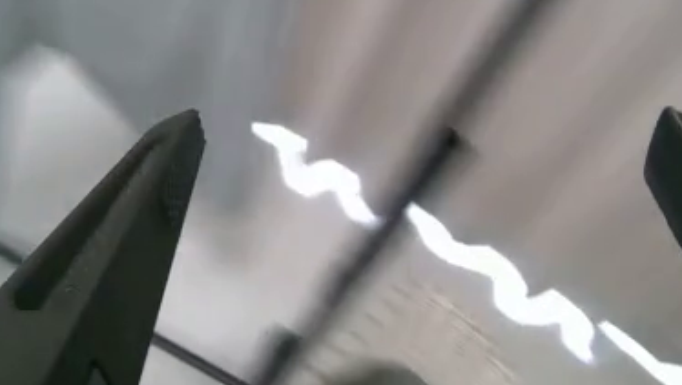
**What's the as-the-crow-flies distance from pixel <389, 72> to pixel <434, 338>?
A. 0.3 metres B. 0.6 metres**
B

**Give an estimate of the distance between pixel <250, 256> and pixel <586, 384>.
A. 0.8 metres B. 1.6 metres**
A

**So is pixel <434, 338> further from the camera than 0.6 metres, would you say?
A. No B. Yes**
B

